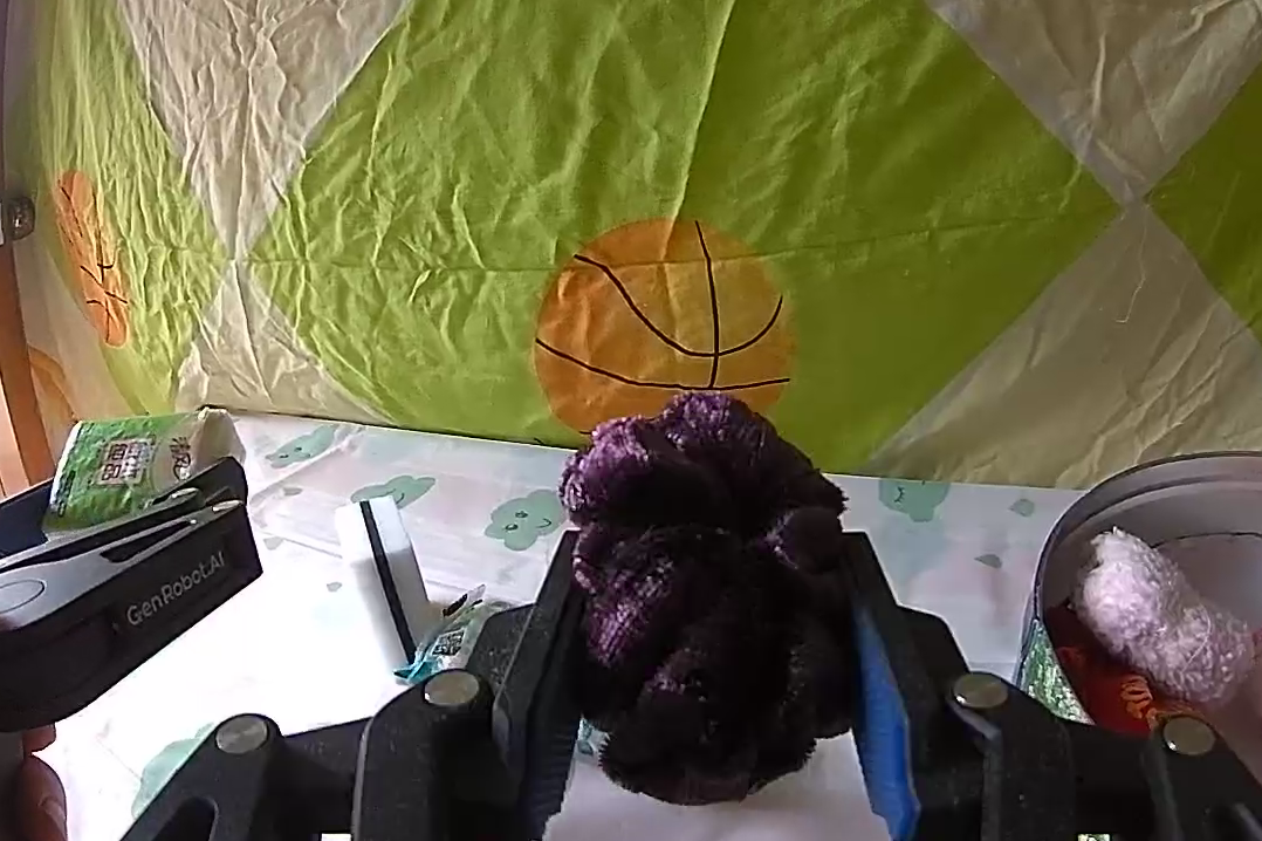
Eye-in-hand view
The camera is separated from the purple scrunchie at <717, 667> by 3 inches.
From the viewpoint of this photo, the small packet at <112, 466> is 7 inches away.
